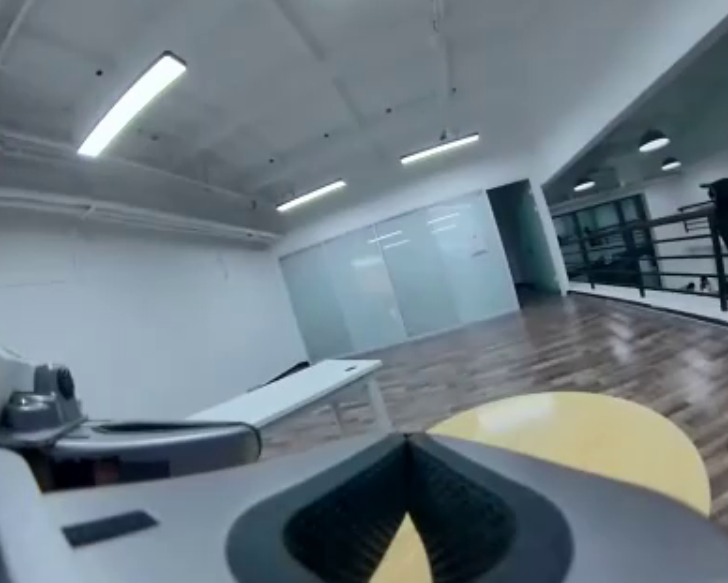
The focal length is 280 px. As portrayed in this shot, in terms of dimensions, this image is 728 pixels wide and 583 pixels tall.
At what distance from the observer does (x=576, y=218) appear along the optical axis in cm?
413.2

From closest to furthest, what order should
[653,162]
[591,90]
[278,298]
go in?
[591,90], [653,162], [278,298]

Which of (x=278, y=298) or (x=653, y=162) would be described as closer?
(x=653, y=162)

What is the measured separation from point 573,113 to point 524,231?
275.3 cm

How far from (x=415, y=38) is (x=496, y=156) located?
9.117 feet

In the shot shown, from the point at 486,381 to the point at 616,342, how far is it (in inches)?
51.03

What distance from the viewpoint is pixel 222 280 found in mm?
4664

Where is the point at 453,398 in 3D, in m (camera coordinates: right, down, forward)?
(0.779, 0.961, 2.343)

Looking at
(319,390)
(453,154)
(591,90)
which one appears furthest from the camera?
(453,154)

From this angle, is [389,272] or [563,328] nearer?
[563,328]

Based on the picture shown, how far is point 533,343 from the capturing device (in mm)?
2846

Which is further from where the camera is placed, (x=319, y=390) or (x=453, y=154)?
(x=453, y=154)

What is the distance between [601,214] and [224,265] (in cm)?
673.8

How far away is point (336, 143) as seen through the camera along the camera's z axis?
15.084 ft

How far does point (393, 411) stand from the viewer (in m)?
2.538

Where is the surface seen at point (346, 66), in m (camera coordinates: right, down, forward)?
(-0.293, -2.761, 2.970)

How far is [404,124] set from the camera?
14.599 feet

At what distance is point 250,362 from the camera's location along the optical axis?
4.597 meters

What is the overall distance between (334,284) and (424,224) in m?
2.109

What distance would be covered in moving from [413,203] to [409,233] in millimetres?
580

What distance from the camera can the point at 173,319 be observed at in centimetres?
364.4

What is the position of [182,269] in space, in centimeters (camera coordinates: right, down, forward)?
(-276.2, -34.0, 401.9)

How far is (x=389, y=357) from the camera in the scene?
15.355 feet
